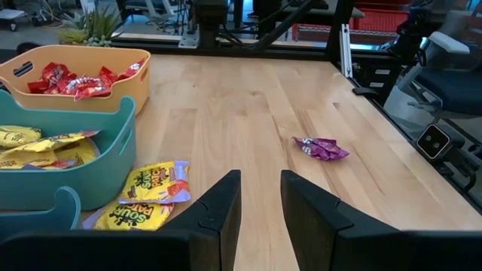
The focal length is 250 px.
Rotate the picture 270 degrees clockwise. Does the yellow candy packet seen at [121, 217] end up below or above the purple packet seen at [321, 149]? below
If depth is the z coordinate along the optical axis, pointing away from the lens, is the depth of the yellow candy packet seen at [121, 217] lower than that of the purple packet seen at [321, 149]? yes
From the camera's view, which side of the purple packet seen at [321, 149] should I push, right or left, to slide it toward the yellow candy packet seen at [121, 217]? right
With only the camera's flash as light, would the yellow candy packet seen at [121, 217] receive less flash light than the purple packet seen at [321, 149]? no
